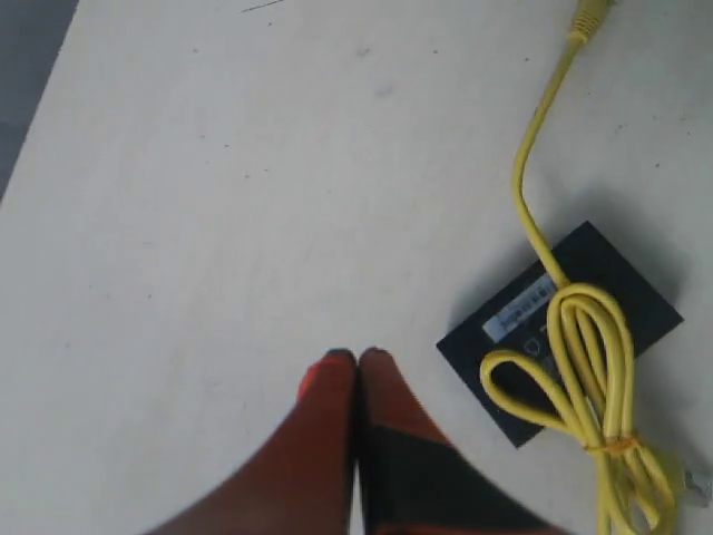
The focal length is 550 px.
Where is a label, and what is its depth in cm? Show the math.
Location: (538, 294)
Opposite edges: (488, 335), (552, 282)
Apparent size = √((552 − 488)² + (335 − 282)²) = 83 px
True size ≈ 3.5 cm
Distance from the camera = focal length × true size / apparent size = 550 × 3.5 / 83 = 23.2 cm
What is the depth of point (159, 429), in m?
0.305
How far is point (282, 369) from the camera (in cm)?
28.6
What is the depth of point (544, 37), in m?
0.266
